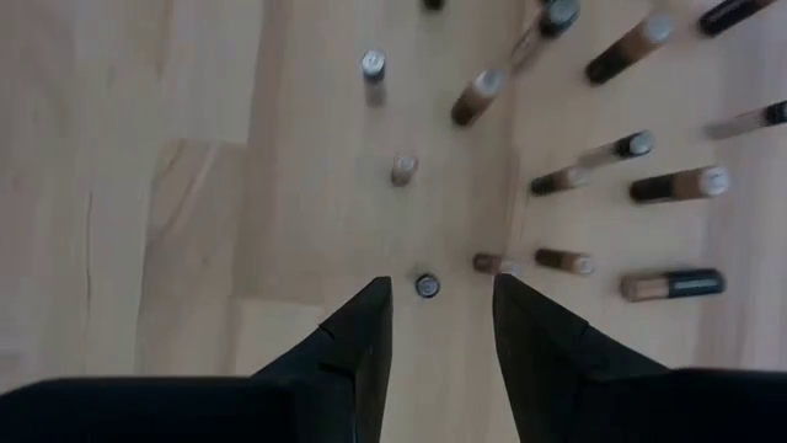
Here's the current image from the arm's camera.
What's the lateral misalignment of the copper-topped battery at (684, 283) relative to the jaws? (in millimeters) Just the number. Positive means right.

+136

By how much should the gripper move forward to bring its tips level with the copper battery at (703, 182)? (in millimeters) Just the number.

66

distance left right from fingers to the copper battery at (703, 182)? (in millimeters) Just the number. Use signs: + is right.

+118

